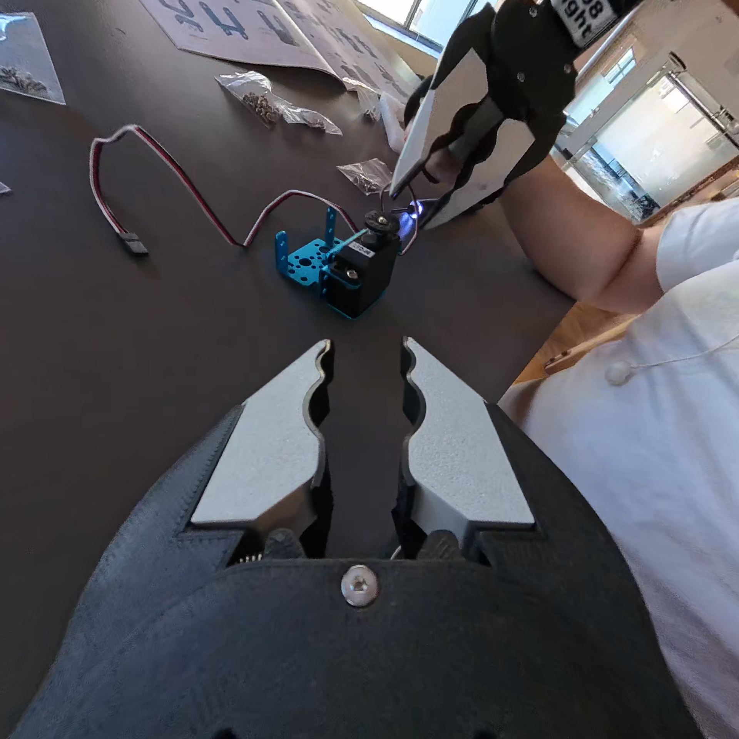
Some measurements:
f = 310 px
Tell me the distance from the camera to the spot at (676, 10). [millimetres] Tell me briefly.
4703 millimetres or so.

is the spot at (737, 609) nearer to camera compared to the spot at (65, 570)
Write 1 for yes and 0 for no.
0

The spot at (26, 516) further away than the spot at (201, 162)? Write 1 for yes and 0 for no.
0

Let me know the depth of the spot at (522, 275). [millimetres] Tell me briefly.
About 391 millimetres.

